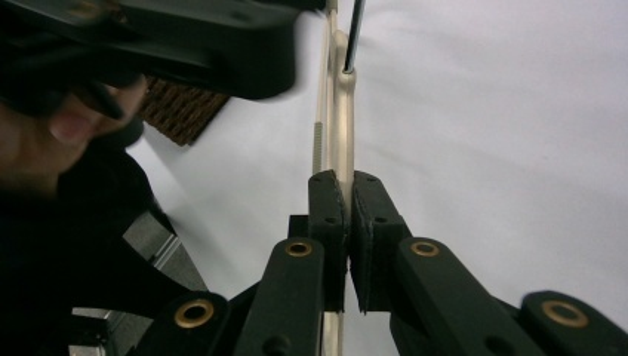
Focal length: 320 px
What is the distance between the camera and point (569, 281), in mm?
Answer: 136 millimetres
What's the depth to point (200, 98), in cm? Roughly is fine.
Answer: 35 centimetres
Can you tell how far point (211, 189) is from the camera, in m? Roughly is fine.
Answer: 0.31 metres
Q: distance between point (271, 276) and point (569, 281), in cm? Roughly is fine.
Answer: 14 centimetres
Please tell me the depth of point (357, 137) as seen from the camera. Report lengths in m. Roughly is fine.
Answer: 0.24 metres
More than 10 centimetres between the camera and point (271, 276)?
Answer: no
